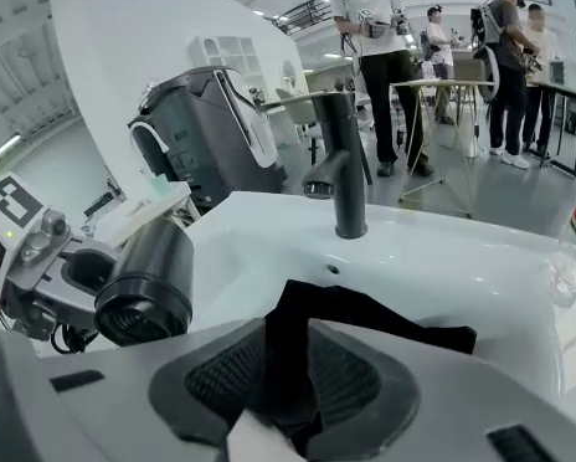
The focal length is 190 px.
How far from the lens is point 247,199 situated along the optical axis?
16.82 inches

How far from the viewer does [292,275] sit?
12.05 inches

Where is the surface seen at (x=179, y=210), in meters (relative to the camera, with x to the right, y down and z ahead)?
(-0.475, -0.088, 0.748)

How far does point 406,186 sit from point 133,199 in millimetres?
1802

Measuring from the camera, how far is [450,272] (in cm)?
16.7

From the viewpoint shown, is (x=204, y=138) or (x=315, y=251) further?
(x=204, y=138)

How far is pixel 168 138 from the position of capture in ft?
3.26

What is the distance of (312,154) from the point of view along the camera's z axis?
5.011 feet

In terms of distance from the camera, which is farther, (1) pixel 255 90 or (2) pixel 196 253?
(1) pixel 255 90

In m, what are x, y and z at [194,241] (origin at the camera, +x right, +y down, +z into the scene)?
(-0.191, 0.022, 0.358)

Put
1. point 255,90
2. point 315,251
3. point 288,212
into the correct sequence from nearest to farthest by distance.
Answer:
point 315,251
point 288,212
point 255,90

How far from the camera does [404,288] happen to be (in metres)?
0.19

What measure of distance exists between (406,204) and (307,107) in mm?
807

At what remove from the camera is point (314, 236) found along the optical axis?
0.900 feet

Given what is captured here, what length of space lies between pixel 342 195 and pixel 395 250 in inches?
3.72

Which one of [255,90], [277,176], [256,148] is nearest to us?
[256,148]

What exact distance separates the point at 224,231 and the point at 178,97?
38.05 inches

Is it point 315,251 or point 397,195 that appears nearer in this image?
point 315,251

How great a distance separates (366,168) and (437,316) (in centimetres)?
120.5

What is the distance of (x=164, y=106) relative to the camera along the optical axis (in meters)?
0.85

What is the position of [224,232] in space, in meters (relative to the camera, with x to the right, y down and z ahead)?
(-0.128, 0.004, 0.365)

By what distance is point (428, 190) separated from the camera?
1.03 meters

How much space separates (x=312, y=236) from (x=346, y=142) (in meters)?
0.14
